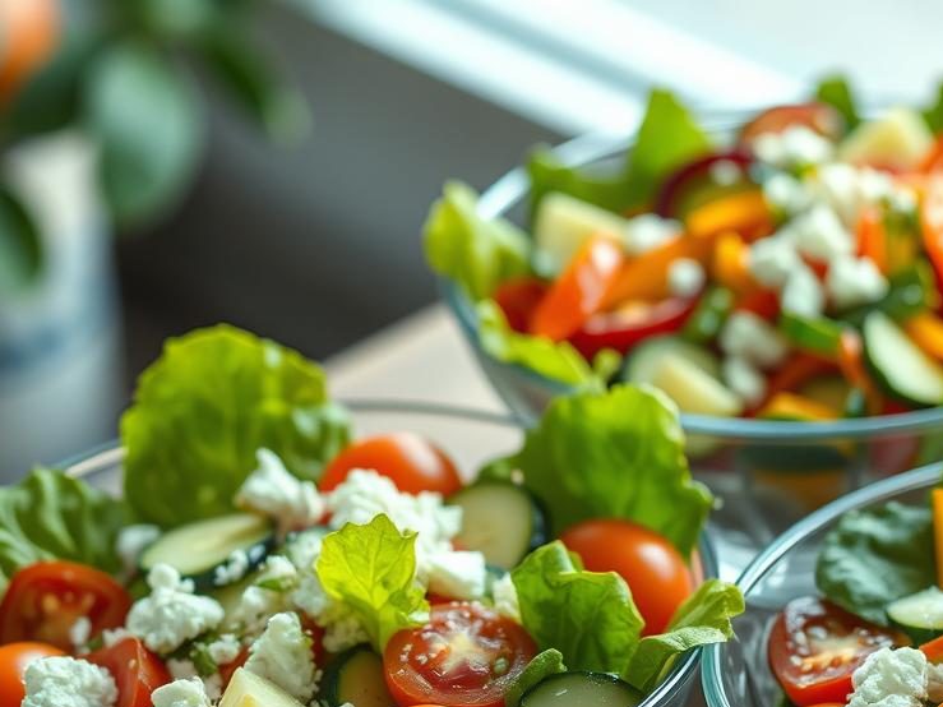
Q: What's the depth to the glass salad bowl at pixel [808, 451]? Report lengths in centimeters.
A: 68.0 cm
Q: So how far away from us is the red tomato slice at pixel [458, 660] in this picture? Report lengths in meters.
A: 0.588 m
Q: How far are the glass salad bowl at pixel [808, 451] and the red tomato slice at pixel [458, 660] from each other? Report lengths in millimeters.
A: 131 mm
